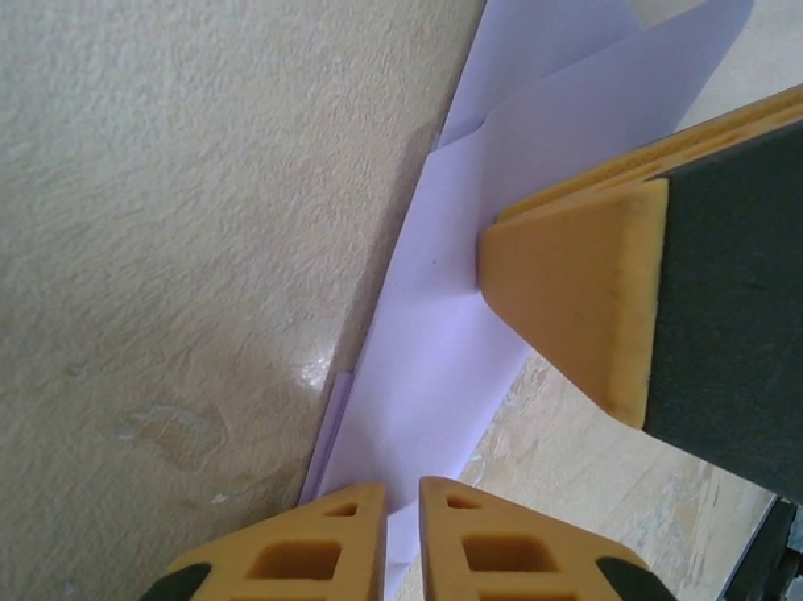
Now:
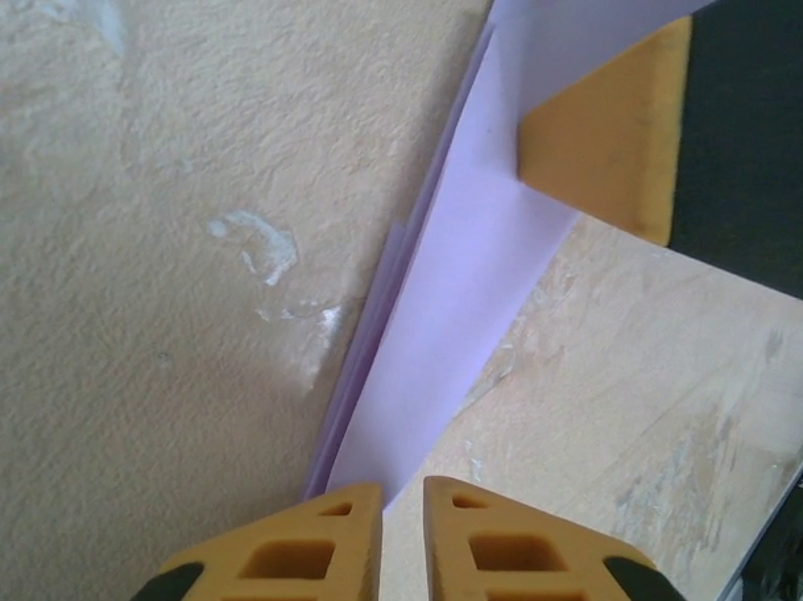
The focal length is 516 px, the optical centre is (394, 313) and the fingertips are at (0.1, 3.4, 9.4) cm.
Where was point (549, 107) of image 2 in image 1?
[508, 233]
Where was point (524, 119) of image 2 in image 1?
[486, 229]
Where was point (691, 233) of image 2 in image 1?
[669, 421]
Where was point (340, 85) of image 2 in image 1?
[267, 237]
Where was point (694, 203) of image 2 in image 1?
[672, 389]
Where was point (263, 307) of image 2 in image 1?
[188, 498]
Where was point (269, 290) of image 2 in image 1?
[195, 478]
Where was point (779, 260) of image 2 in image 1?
[771, 459]
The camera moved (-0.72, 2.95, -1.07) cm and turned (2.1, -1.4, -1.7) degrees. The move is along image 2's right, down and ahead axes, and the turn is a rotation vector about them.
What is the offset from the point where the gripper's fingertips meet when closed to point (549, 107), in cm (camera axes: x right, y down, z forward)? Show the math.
Same point in image 1: (508, 233)
Lens distortion: small
With the camera's turn undone = (508, 233) rotated by (-2.1, 1.4, 1.7) degrees = (523, 255)
Parallax in y = 255 - 107 = 148 px
Pixels from centre = 255 - 313 = -58 px
Depth = (focal length × move down - pixels from centre × move ahead) / parallax = (516 × 2.95 - (-58) × (-1.07)) / 148 = (1522.2 - 62.06) / 148 = 1460.14 / 148 = 9.9 cm
Right of the camera = (x - centre x) × depth / focal length = (549 - 394) × 9.9 / 516 = 3.0 cm
Down from the camera = (y - centre y) × depth / focal length = (107 - 313) × 9.9 / 516 = -4.0 cm
Offset = (right, down, depth) - fingertips = (3.0, -4.0, 9.9) - (0.1, 3.4, 9.4) = (2.9, -7.4, 0.5) cm
Between the fingers? no
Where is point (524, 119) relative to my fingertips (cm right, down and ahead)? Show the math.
Same point in image 1: (486, 229)
Lens distortion: small
With the camera's turn undone = (486, 229) rotated by (-2.1, 1.4, 1.7) degrees = (501, 251)
Parallax in y = 251 - 119 = 132 px
Pixels from centre = 251 - 313 = -62 px
Depth = (focal length × move down - pixels from centre × move ahead) / parallax = (516 × 2.95 - (-62) × (-1.07)) / 132 = (1522.2 - 66.34) / 132 = 1455.86 / 132 = 11.0 cm
Right of the camera = (x - centre x) × depth / focal length = (524 - 394) × 11.0 / 516 = 2.8 cm
Down from the camera = (y - centre y) × depth / focal length = (119 - 313) × 11.0 / 516 = -4.1 cm
Offset = (right, down, depth) - fingertips = (2.8, -4.1, 11.0) - (0.1, 3.4, 9.4) = (2.7, -7.5, 1.6) cm
Between the fingers? no
